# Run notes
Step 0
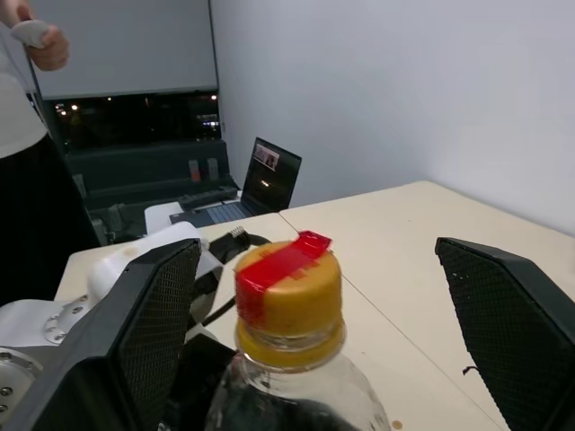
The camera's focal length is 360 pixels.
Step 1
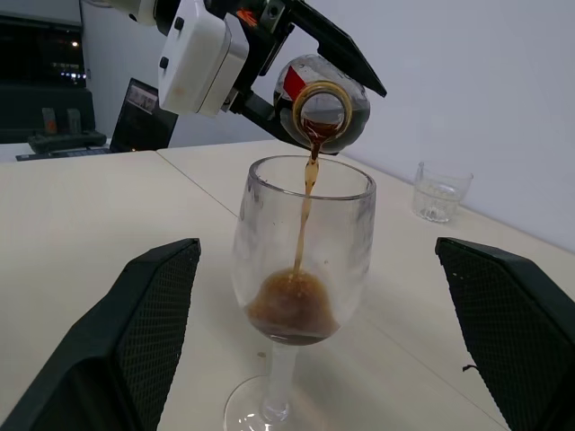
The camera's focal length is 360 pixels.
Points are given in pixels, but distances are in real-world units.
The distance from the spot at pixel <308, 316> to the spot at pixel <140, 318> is 12.6 cm.
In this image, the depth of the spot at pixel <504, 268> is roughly 7.5 cm.
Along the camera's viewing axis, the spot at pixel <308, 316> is 18.1 cm out.
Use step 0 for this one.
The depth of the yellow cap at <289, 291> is 8.4 cm.
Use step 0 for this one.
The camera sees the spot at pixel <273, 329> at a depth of 8.7 cm.
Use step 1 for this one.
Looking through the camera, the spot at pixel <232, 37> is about 16.3 cm away.
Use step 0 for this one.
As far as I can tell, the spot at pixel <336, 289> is 9.0 cm from the camera.
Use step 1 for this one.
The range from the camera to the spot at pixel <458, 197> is 57.6 cm.
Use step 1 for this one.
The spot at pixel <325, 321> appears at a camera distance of 18.5 cm.
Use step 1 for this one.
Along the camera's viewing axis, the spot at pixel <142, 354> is 6.5 cm out.
